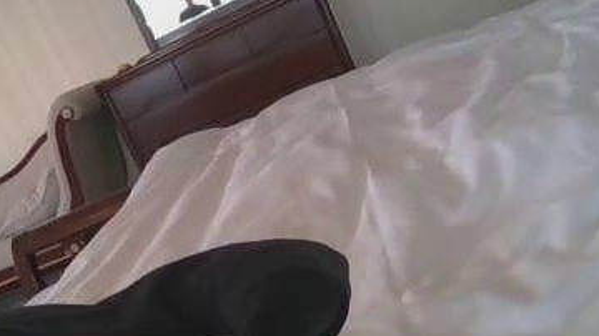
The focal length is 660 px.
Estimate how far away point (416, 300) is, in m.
0.46
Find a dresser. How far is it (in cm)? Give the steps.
Location: (278, 45)
Opposite edges: (116, 123), (334, 20)
Apparent size = sqrt((334 - 116)^2 + (123 - 20)^2) = 241 px
True size ≈ 113.3 cm
Distance = focal length * true size / apparent size = 660 * 113.3 / 241 = 310.3 cm
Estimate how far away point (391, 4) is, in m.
3.34
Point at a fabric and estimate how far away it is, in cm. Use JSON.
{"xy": [534, 183], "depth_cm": 54.9}
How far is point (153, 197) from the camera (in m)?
1.17
